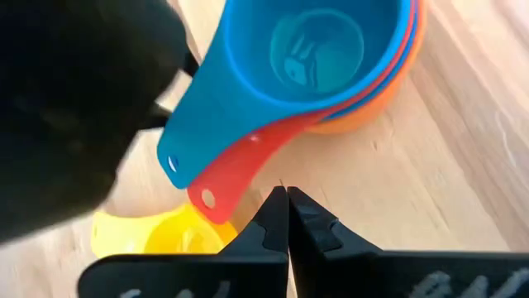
Q: how far do the fingers have to go forward to get to the small yellow plastic measuring cup
Answer in millimeters.
A: 48
Q: In the wrist-mounted camera's frame, is an up or a down shift needed to point at the small yellow plastic measuring cup?
A: down
Q: how far is the small yellow plastic measuring cup off the gripper centerline, left or right, in millimeters?
A: 67 left
